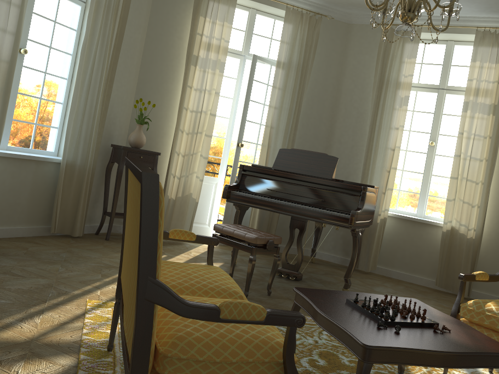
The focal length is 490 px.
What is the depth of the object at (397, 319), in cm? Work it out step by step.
Opposite edges: (345, 302), (436, 323)
True size ≈ 51.6 cm
Size in pixels = √((436 − 345)² + (323 − 302)²) = 93 px
Distance = focal length × true size / size in pixels = 490 × 51.6 / 93 = 271.9 cm
